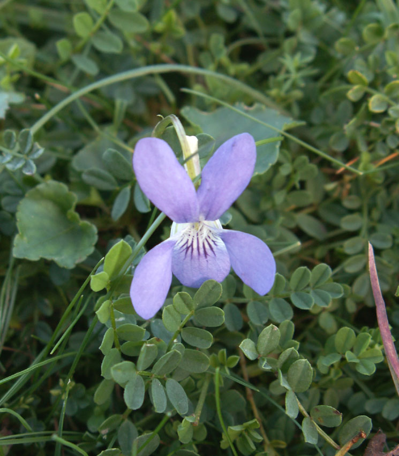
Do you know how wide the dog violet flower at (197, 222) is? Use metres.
My estimate is 0.018m.
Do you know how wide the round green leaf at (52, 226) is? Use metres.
My estimate is 0.012m.
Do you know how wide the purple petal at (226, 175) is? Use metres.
My estimate is 0.006m.
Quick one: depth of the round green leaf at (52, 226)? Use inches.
It's about 4.3in away.
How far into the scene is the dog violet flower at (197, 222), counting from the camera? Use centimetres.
I'd estimate 9.1cm.
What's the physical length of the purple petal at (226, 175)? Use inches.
I'd say 0.5in.
